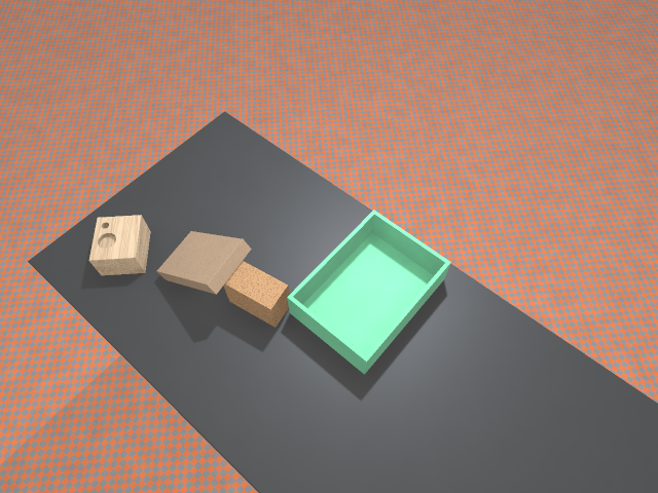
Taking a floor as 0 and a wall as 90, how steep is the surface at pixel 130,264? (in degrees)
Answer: 90 degrees
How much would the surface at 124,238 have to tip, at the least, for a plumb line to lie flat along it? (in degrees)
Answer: 90 degrees
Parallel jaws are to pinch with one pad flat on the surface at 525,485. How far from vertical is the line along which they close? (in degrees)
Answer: 0 degrees
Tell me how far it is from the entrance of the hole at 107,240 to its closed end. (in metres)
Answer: 0.010 metres
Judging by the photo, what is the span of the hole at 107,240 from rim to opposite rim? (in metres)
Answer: 0.033 metres
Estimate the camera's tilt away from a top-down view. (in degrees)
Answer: 31 degrees
